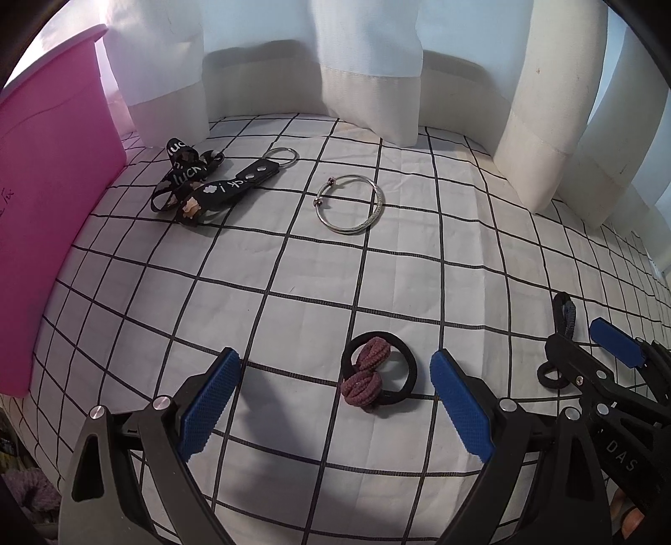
Q1. Is it the case that the maroon knot seen at (373, 372) lies farther from the camera than point (417, 236)? Answer yes or no.
A1. no

Q2. What is the distance between the black printed key strap seen at (206, 188) and point (452, 286), measured point to point? Tell me briefly.
A2. Roughly 16.4 cm in a straight line.

Q3. distance from camera to the checked cloth seen at (293, 272)? Tell me briefly.
A3. I'd say 14.0 cm.

Q4. Verify: point (321, 412) has smaller depth from the camera than point (452, 286). Answer yes or no.
A4. yes

Q5. Range to the black printed key strap seen at (206, 188)? Tell me briefly.
A5. About 14.6 cm from the camera.

Q6. ok so point (229, 357) and point (226, 250), which one is further away from the camera in this shot
Tell me briefly.
A6. It's point (226, 250).

